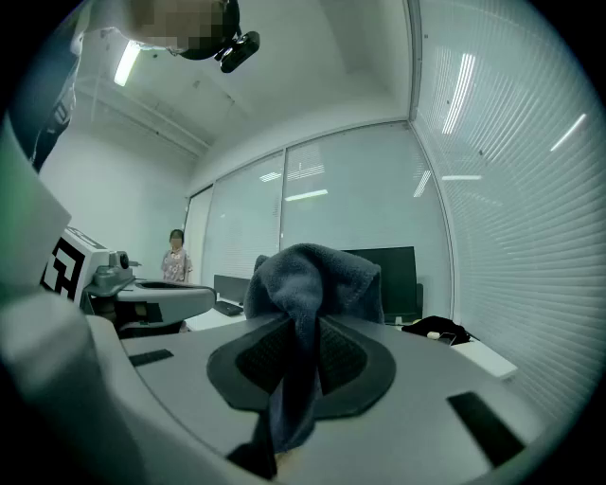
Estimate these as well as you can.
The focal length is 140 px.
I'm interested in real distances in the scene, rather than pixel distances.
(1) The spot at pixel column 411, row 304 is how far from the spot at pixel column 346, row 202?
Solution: 31.8 inches
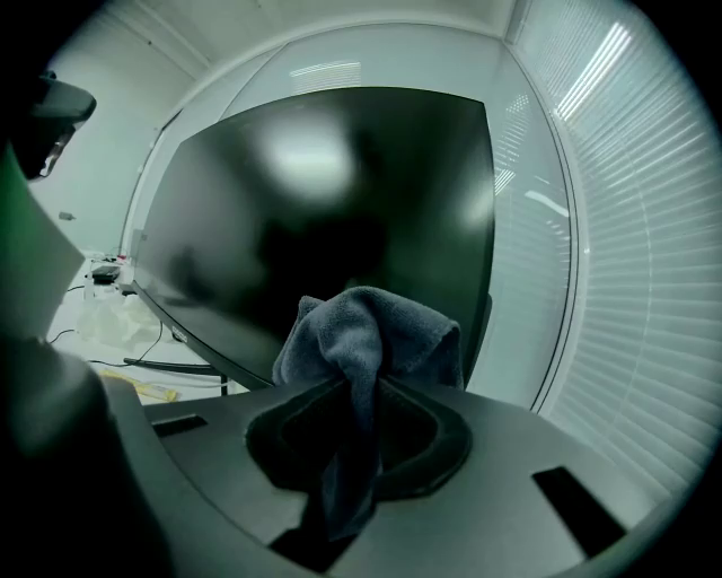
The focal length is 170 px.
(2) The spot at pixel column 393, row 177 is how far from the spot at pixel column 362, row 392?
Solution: 6.3 inches
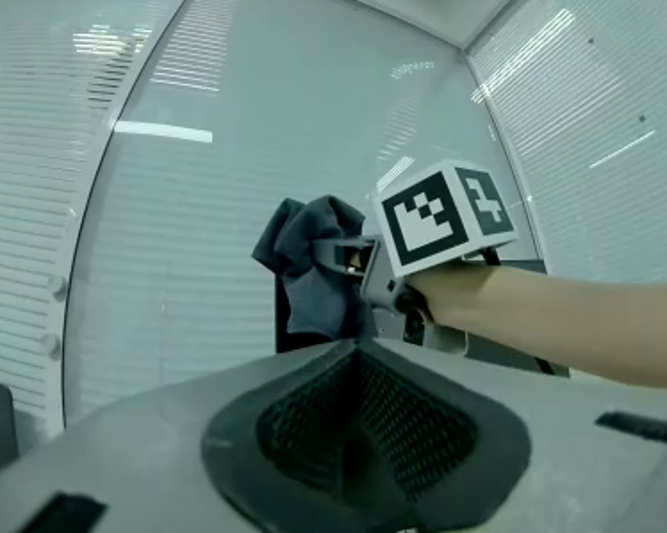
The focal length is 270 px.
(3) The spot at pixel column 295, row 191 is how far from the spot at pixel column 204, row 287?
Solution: 10.5 inches
